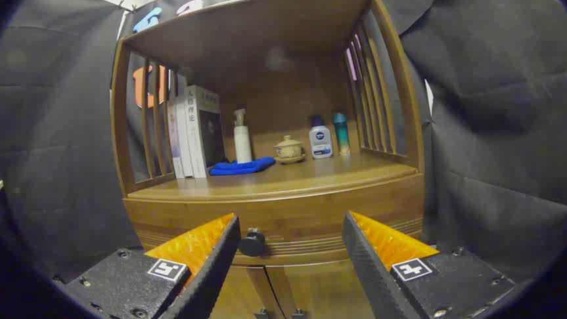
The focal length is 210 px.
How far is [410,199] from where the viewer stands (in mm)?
269

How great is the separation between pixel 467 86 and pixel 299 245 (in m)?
0.777

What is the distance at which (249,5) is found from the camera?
278 millimetres

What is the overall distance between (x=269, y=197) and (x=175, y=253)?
21.3 cm

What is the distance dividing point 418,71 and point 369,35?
66.0 cm

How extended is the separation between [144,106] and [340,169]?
18.27 inches

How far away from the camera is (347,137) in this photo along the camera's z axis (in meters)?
0.603

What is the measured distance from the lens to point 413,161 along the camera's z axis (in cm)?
28.2

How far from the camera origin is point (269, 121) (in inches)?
24.84

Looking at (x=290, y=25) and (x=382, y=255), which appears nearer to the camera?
(x=382, y=255)

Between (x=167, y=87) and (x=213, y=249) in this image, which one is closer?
(x=213, y=249)

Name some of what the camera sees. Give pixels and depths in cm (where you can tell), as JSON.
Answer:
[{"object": "folded blue cloth", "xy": [242, 166], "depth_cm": 51.6}, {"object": "white pump bottle", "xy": [242, 138], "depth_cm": 60.1}, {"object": "teal bottle", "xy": [341, 133], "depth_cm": 60.0}, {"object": "counter", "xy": [328, 172]}, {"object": "wooden cabinet", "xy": [276, 209], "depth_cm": 29.2}, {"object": "small lidded ceramic pot", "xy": [289, 149], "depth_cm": 56.3}]

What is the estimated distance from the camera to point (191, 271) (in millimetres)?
77

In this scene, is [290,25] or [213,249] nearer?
[213,249]

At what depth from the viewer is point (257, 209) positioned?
295 mm

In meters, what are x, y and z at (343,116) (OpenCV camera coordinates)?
(0.174, -0.140, 0.580)

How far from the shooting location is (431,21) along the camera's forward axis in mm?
487

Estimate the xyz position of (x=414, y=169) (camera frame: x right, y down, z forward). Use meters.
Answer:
(0.195, 0.024, 0.276)
